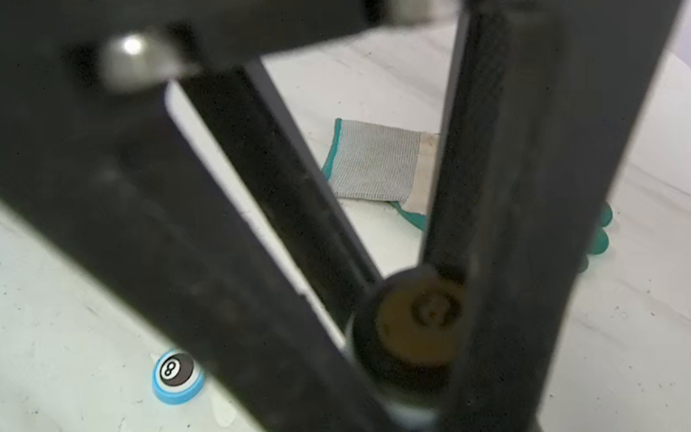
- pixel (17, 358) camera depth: 0.346m.
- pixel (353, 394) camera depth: 0.066m.
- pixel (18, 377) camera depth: 0.340m.
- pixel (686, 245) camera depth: 0.441m.
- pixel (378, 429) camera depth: 0.067m.
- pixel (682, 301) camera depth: 0.410m.
